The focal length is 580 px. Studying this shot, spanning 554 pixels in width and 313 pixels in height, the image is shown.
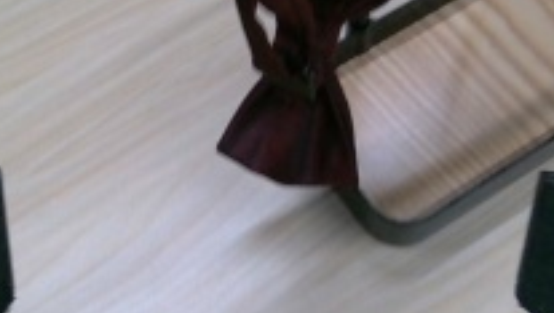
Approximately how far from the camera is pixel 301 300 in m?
0.262

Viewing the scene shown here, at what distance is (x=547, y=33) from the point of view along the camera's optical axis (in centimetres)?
31.0

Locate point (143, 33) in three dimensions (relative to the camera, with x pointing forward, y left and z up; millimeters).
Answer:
(346, 80, 73)

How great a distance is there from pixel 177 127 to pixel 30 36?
0.123 m

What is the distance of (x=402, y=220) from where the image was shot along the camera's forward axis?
0.820ft

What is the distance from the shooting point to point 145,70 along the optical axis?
0.332 meters

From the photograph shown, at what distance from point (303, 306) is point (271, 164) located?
0.235ft

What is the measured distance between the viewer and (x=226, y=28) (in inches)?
13.48

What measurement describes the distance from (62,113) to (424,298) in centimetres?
21.5

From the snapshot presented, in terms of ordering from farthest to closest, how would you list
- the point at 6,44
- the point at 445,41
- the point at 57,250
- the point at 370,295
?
the point at 6,44
the point at 445,41
the point at 57,250
the point at 370,295

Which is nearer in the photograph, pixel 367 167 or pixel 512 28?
pixel 367 167

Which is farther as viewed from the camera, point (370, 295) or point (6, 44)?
point (6, 44)

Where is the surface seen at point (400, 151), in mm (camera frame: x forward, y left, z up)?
(285, -58, 2)

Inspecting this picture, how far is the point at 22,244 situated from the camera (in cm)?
28.5

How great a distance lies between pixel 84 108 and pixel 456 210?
20.4 centimetres

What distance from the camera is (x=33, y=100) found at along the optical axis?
330 mm

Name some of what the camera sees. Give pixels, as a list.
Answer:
- bow tie (314,36)

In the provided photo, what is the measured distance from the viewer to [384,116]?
0.295 m
